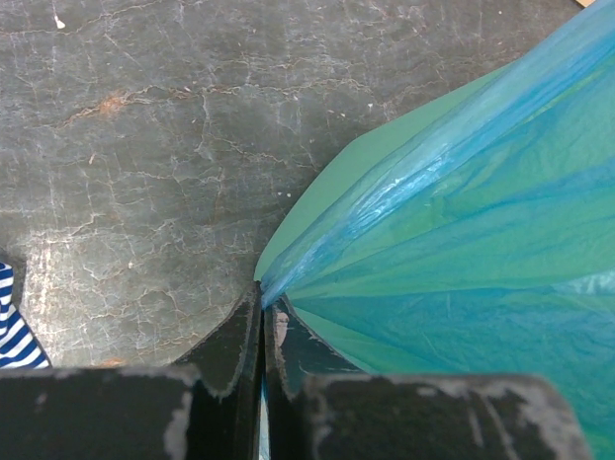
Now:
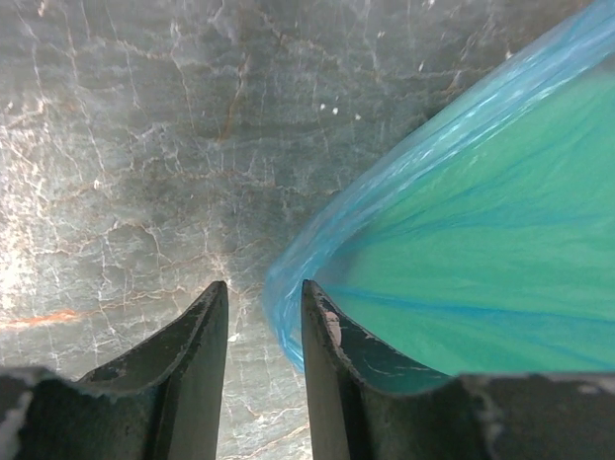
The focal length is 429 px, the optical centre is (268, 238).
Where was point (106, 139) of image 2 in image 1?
[134, 234]
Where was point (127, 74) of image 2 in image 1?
[145, 191]
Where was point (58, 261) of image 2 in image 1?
[107, 322]
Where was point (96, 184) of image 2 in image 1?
[130, 265]
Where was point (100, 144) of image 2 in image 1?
[131, 238]
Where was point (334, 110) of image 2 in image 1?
[288, 194]
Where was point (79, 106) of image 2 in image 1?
[116, 215]
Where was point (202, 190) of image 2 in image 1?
[202, 260]
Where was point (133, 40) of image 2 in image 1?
[148, 170]
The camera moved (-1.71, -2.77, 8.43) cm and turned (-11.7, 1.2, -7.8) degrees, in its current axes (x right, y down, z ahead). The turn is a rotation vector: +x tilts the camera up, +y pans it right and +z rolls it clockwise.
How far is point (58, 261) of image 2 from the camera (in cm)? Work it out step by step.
Same point in image 1: (107, 322)
Lens distortion: small
Corrected for the turn = (107, 322) rotated by (11.7, -1.2, 7.8) degrees = (95, 211)
Shift in y = 211 - 261 = -50 px
Pixels from centre = 211 - 238 = -27 px
Depth = (focal length * move down - pixels from centre * move ahead) / shift = (429 * (-2.77) - (-27) * 8.43) / (-50) = (-1188.33 - (-227.61)) / (-50) = -960.72 / (-50) = 19.2 cm
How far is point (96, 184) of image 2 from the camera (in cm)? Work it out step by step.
Same point in image 1: (130, 265)
Lens distortion: small
Corrected for the turn = (130, 265) rotated by (11.7, -1.2, 7.8) degrees = (122, 157)
Shift in y = 157 - 184 = -27 px
Pixels from centre = 157 - 238 = -81 px
Depth = (focal length * move down - pixels from centre * move ahead) / shift = (429 * (-2.77) - (-81) * 8.43) / (-27) = (-1188.33 - (-682.83)) / (-27) = -505.5 / (-27) = 18.7 cm
